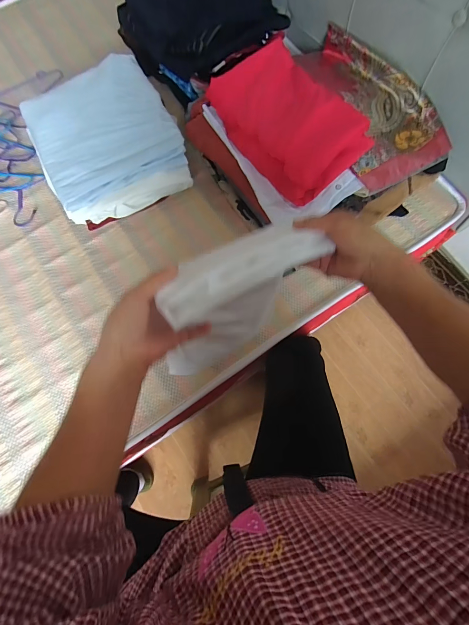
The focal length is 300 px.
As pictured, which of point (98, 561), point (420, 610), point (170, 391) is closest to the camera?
point (420, 610)

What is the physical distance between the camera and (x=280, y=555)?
0.732 feet

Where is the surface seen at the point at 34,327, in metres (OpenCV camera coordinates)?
(-0.469, 0.035, 0.711)

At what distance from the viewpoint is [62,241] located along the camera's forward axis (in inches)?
30.94

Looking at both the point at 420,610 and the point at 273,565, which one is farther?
the point at 273,565

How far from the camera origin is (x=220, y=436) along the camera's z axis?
3.322ft

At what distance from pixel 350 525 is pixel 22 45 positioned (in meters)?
1.524

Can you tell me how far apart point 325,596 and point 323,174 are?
26.13 inches

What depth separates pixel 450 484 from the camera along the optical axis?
0.210m

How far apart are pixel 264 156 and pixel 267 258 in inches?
16.52

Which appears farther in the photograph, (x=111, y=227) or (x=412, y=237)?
(x=111, y=227)

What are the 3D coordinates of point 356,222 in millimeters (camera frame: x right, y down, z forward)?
(135, -99, 336)

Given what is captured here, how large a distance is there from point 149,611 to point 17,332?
0.683 metres

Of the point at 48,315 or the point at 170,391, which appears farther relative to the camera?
the point at 48,315

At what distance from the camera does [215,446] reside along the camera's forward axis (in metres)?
1.009

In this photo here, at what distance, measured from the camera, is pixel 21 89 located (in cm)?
94.5

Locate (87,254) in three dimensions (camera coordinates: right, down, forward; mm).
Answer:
(-368, -146, 760)

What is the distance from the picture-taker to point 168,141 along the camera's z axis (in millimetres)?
713

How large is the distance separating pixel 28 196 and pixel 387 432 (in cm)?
130.3

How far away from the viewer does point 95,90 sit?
685mm

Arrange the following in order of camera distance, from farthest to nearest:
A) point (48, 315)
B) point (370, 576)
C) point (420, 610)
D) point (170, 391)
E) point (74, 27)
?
point (74, 27) → point (48, 315) → point (170, 391) → point (370, 576) → point (420, 610)

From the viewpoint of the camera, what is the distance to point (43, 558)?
23.5 centimetres

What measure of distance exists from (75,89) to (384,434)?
128.9cm
